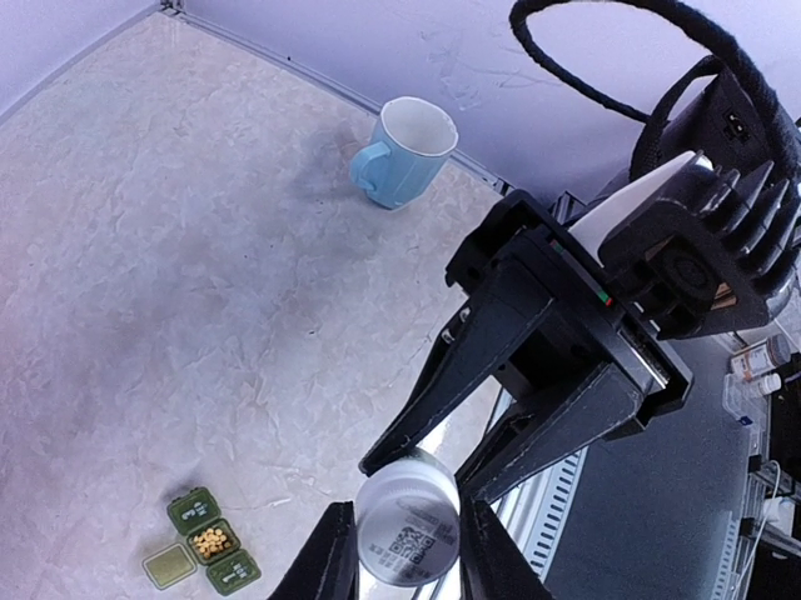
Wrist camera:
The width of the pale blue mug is 7.5 centimetres.
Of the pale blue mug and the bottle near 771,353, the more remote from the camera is the bottle.
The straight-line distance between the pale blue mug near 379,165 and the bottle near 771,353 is 66.8 centimetres.
